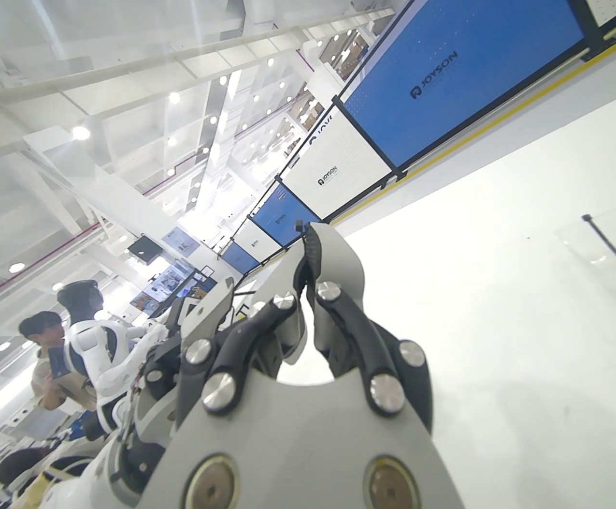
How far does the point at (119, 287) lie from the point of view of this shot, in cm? Approximately 435.8 centimetres
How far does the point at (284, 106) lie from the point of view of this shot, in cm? Approximately 547.4 centimetres
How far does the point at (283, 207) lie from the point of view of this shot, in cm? Approximately 311.6 centimetres
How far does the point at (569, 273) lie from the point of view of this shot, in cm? Approximately 19.1 centimetres
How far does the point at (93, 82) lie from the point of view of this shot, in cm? Approximately 269.4 centimetres
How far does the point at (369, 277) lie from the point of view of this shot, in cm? Approximately 45.1 centimetres
